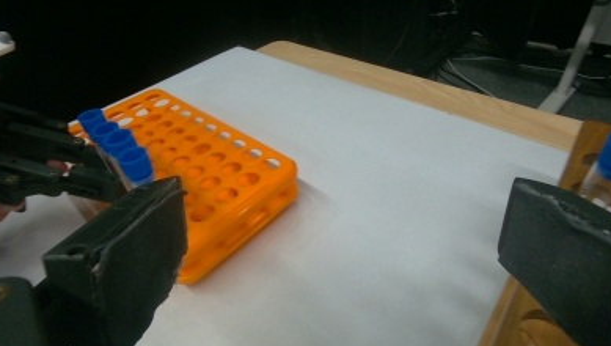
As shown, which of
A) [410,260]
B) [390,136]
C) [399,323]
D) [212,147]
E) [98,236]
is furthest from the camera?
[390,136]

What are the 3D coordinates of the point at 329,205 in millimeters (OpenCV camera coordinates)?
(21, 29, 307)

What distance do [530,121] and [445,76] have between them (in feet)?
4.80

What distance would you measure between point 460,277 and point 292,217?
0.458 feet

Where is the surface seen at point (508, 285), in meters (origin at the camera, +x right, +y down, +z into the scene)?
(0.136, 0.075, 0.227)

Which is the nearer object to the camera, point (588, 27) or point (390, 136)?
point (390, 136)

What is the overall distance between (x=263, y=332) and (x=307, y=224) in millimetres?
95

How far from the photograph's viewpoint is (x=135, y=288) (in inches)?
2.66

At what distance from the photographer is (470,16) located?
71.33 inches

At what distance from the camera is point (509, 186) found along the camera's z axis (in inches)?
11.89

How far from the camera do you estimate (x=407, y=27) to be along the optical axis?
1453 mm

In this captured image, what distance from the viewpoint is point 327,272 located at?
0.26 meters

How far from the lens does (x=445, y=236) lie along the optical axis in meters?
0.27

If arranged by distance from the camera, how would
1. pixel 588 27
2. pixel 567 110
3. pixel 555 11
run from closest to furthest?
pixel 588 27, pixel 567 110, pixel 555 11

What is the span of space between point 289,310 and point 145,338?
0.329ft

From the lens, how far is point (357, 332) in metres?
0.22

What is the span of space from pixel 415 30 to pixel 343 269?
1.50m

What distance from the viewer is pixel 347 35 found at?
1533 millimetres

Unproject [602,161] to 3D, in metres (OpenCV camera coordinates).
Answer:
(0.136, -0.005, 0.154)

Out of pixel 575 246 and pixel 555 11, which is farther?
pixel 555 11

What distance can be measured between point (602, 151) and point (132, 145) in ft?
0.79

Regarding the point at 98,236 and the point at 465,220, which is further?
the point at 465,220

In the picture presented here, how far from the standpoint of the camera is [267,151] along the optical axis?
29.4cm
